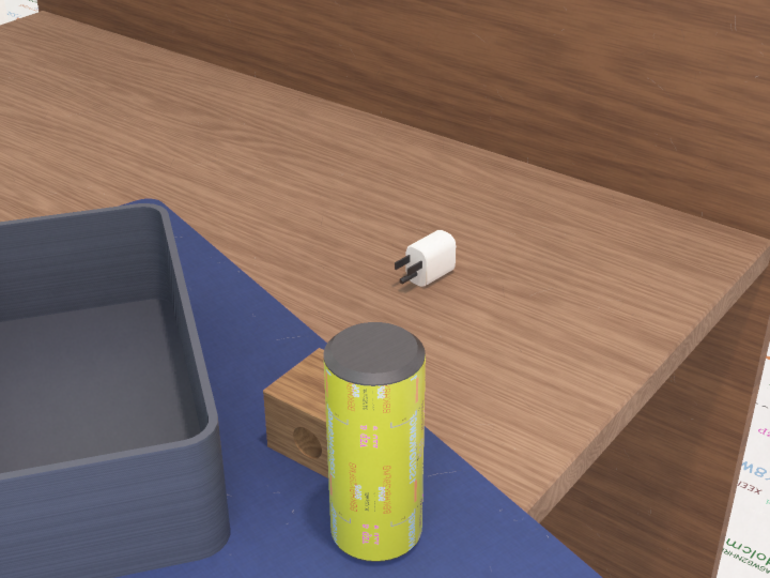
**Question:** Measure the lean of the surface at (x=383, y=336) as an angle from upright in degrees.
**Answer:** 90 degrees.

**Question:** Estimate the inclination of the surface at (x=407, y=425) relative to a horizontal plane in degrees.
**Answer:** 90 degrees.

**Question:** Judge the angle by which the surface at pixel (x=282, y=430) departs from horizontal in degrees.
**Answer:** 90 degrees.

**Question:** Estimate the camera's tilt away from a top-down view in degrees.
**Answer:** 57 degrees.

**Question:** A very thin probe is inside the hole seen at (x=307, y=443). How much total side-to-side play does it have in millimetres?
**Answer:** 23 millimetres.

